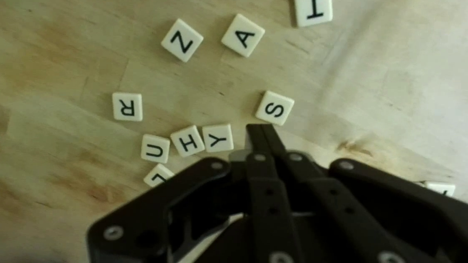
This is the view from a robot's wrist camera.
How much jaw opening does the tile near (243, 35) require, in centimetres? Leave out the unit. 1.9
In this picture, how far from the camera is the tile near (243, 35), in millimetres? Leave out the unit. 176
